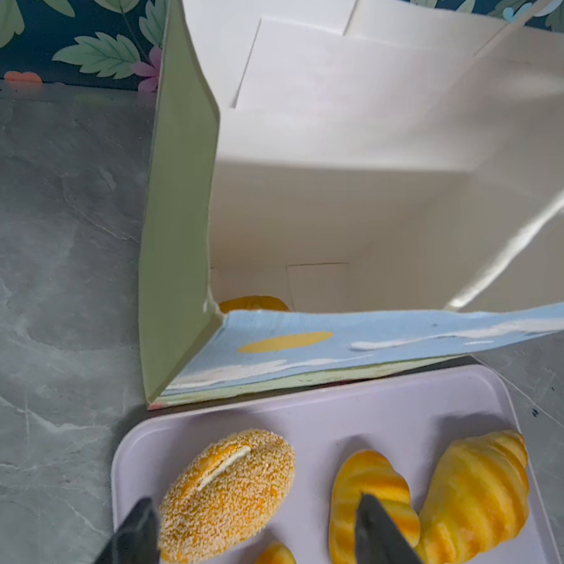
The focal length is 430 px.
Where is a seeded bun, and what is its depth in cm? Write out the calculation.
Pixel: (223, 499)
Edge pixels: (189, 465), (257, 533)
Span in pixels = sqrt((257 - 189)**2 + (533 - 465)**2) = 96 px
Actual span ~ 6.2 cm
Depth = focal length * actual span / span in pixels = 430 * 6.2 / 96 = 27.8 cm
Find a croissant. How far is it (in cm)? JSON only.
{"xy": [473, 512], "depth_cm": 34.6}
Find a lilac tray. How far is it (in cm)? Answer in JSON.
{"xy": [401, 417], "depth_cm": 39.8}
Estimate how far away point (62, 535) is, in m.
0.296
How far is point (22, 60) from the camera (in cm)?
39.5
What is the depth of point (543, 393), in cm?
46.2
